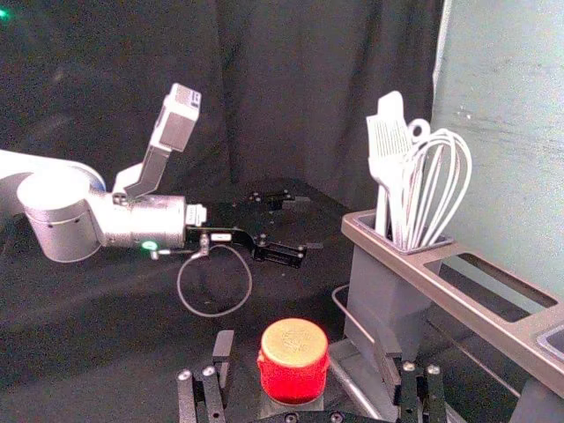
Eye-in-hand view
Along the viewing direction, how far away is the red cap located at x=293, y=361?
About 5.5 inches
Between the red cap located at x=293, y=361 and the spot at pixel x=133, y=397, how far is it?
About 10.0 inches
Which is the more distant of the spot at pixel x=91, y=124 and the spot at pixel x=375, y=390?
The spot at pixel x=91, y=124
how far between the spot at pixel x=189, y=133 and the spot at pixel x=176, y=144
About 0.6 inches
